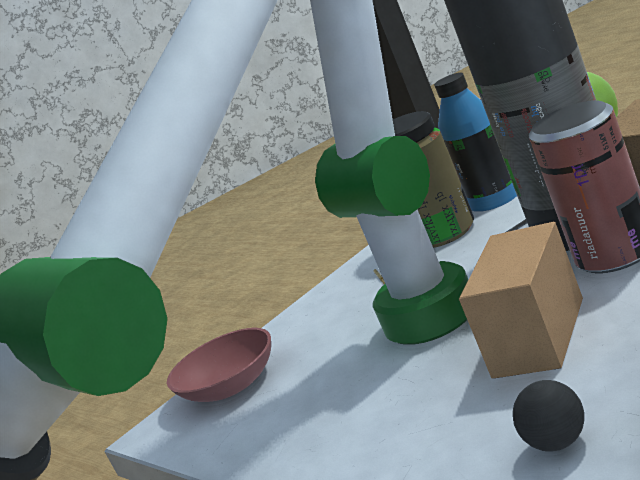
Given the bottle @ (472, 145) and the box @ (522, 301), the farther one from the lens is the bottle.
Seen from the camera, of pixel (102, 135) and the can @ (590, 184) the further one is pixel (102, 135).
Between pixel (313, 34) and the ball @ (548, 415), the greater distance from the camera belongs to pixel (313, 34).
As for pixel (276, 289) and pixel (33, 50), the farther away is pixel (33, 50).
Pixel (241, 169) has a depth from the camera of 441 cm.
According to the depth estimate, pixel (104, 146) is 420 cm from the camera.
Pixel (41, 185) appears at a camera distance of 414 cm.
